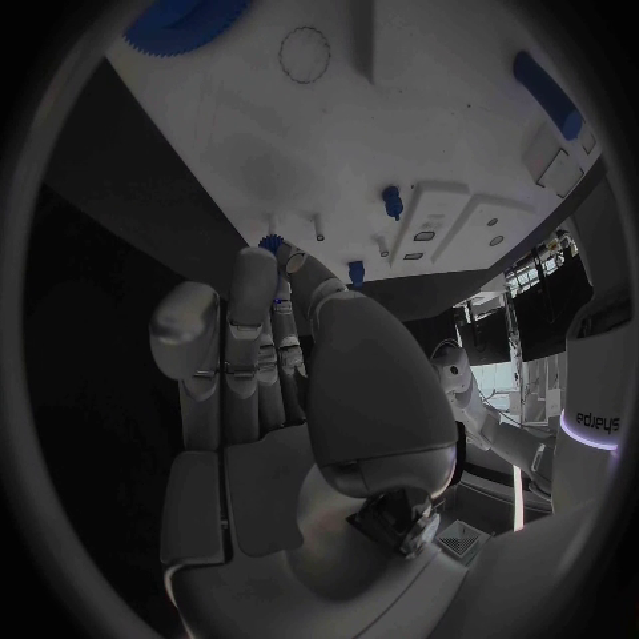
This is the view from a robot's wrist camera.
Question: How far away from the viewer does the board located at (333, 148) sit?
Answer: 92mm.

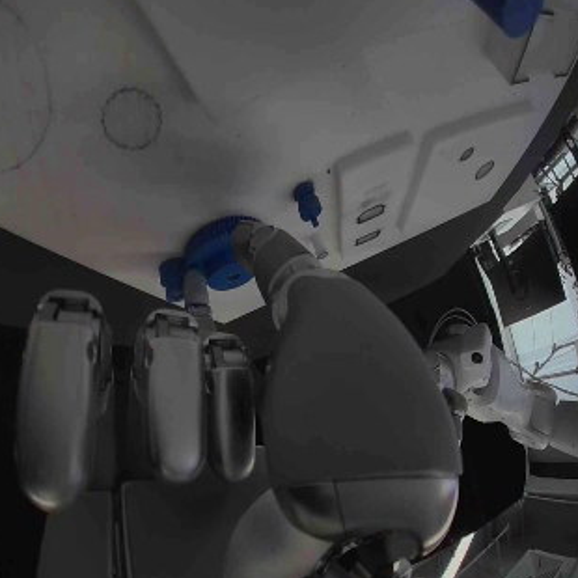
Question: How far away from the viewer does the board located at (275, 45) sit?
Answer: 65mm.

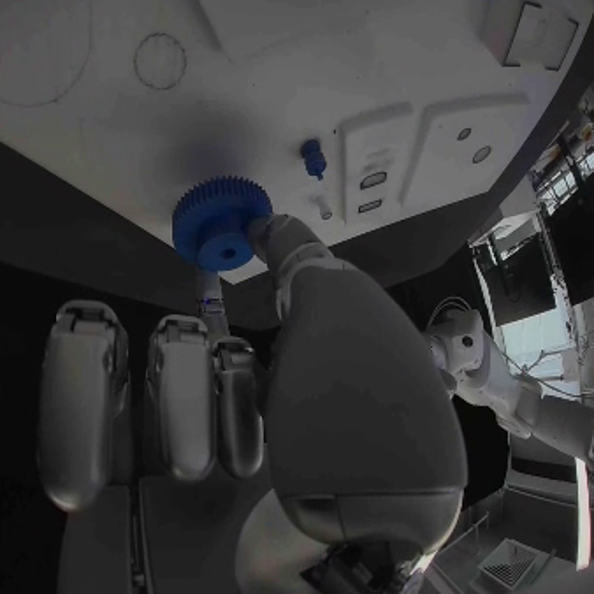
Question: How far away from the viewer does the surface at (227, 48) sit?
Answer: 70mm.

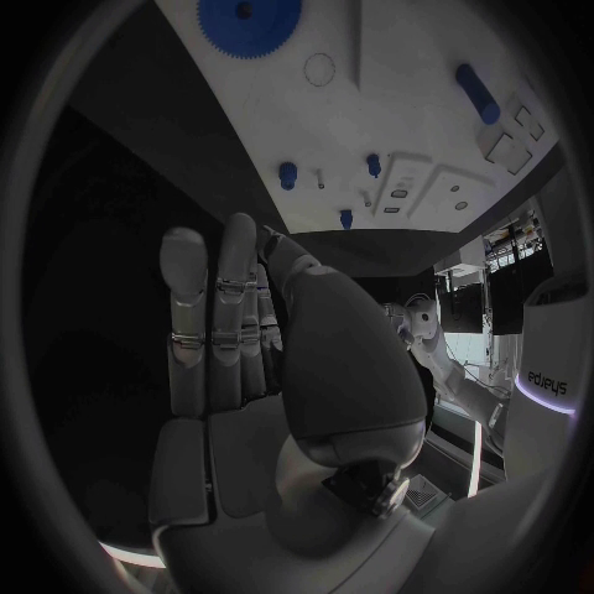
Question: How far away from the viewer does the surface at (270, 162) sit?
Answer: 166mm.

